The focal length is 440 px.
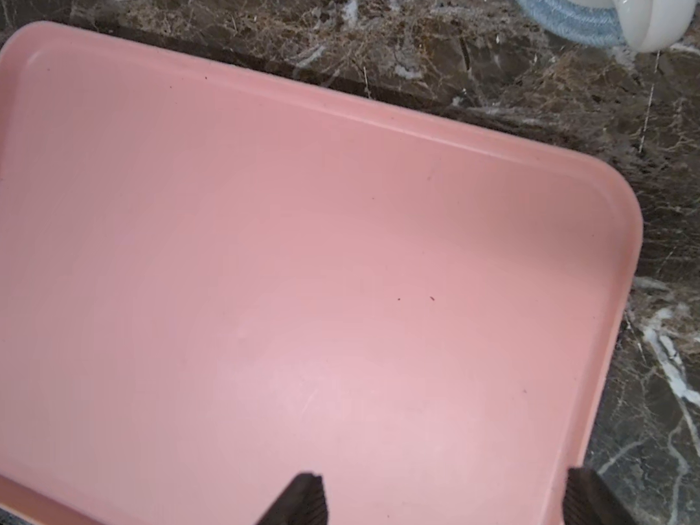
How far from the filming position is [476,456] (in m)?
0.216

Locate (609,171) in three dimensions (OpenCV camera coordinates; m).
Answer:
(0.119, -0.039, 0.178)

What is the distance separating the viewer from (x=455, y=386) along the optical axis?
22.0 cm

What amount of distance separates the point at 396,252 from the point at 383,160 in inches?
1.81

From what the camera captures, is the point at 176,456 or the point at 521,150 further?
the point at 176,456

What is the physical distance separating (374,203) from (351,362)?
8.1 cm

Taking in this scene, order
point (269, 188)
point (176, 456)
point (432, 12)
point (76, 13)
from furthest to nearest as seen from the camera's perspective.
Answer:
1. point (76, 13)
2. point (176, 456)
3. point (269, 188)
4. point (432, 12)

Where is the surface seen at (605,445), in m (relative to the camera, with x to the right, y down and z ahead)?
(0.125, 0.084, 0.195)

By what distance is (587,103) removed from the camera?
0.637 ft

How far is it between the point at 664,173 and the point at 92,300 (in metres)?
0.330

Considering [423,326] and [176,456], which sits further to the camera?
[176,456]

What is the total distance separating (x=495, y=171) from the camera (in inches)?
8.21

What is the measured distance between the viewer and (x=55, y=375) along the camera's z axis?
31.6 cm

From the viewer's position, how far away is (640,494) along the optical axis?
7.44 inches

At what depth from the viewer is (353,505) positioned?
24.3 cm

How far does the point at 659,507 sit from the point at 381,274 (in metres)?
0.174

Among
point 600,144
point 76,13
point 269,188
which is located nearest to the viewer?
point 600,144

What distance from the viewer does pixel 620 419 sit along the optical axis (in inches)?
7.54

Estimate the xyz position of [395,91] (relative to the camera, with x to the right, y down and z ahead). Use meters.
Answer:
(0.027, -0.086, 0.232)

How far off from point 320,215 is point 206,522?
0.583 feet

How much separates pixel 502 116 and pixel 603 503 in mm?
181

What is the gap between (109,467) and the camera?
30.3cm
